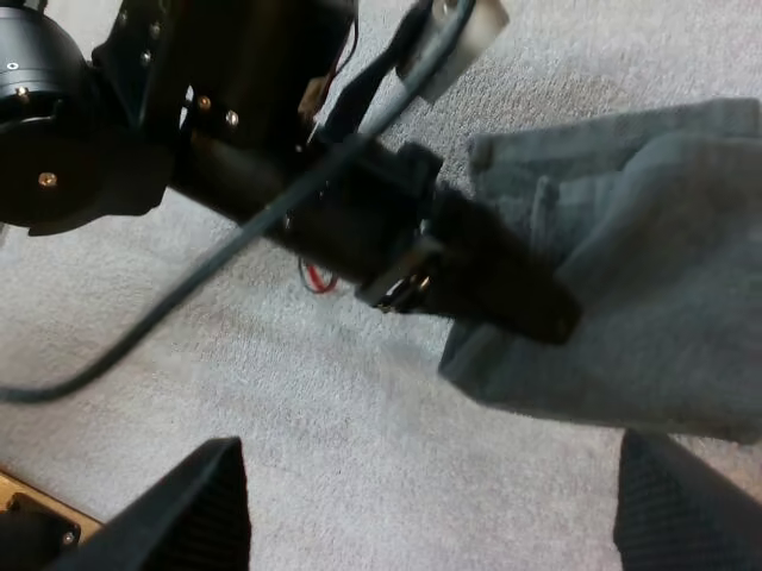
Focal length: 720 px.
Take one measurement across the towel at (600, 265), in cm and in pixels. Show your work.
Physical size ≈ 16.2 cm
Opposite edges: (600, 117), (600, 425)
Apparent size = 425 - 117 = 308 px
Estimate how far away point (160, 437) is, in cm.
48.4
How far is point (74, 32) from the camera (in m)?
0.648
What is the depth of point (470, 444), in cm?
37.9
